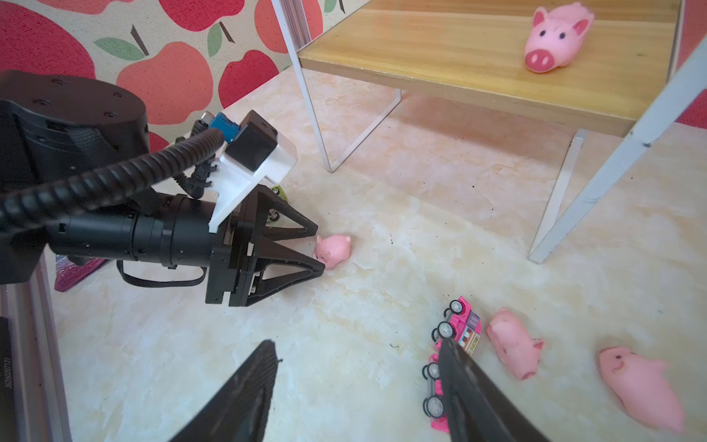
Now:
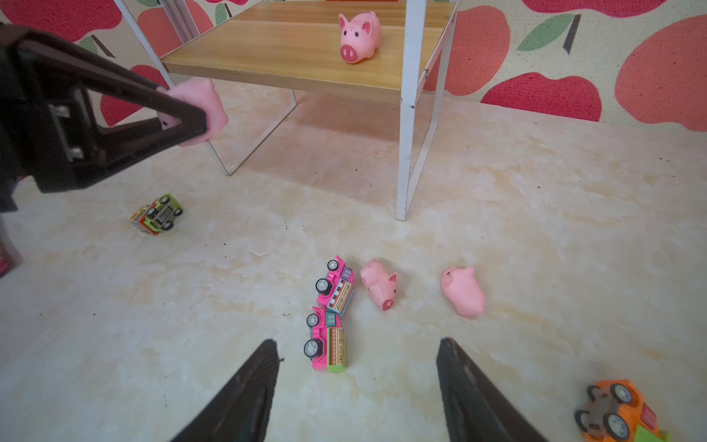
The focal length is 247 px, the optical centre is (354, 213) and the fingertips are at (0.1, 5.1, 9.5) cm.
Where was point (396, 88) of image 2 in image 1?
[624, 117]
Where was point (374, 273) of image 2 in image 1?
[513, 333]
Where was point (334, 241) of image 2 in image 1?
[448, 270]
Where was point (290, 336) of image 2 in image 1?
[400, 374]
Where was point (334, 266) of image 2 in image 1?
[458, 308]
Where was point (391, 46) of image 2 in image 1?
[593, 51]
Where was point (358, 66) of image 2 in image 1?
[547, 76]
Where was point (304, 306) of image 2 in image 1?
[414, 342]
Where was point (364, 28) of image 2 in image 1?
[575, 28]
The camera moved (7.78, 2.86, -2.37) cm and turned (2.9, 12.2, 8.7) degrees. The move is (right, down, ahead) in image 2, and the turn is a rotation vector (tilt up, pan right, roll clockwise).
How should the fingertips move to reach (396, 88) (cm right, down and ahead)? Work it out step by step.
Match in image 1: (624, 117)
Lens distortion: small
Without the rotation = (624, 117) rotated by (-2.9, -12.2, -8.7) degrees = (513, 117)
Shift in x = 513 − 396 = 117 px
Pixels from centre = 513 − 354 = 159 px
Depth = (focal length × move right − pixels from centre × move ahead) / shift = (247 × 7.78 − 159 × (-2.37)) / 117 = (1921.66 − (-376.83)) / 117 = 2298.49 / 117 = 19.6 cm
Right of the camera ≈ 3.3 cm
Down from the camera ≈ -9.2 cm
From the fingertips = (right, down, depth) − fingertips = (3.3, -9.2, 19.6) − (0.1, 5.1, 9.5) = (3.2, -14.3, 10.1) cm
Is that point where the fingertips would close? no
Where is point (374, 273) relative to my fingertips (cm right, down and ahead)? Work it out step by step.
Match in image 1: (513, 333)
Lens distortion: small
Without the rotation = (513, 333) rotated by (-2.9, -12.2, -8.7) degrees = (464, 315)
Shift in x = 464 − 374 = 90 px
Pixels from centre = 464 − 354 = 110 px
Depth = (focal length × move right − pixels from centre × move ahead) / shift = (247 × 7.78 − 110 × (-2.37)) / 90 = (1921.66 − (-260.7)) / 90 = 2182.36 / 90 = 24.2 cm
Right of the camera ≈ 2.0 cm
Down from the camera ≈ 5.5 cm
From the fingertips = (right, down, depth) − fingertips = (2.0, 5.5, 24.2) − (0.1, 5.1, 9.5) = (1.9, 0.4, 14.7) cm
Is that point where the fingertips would close? no
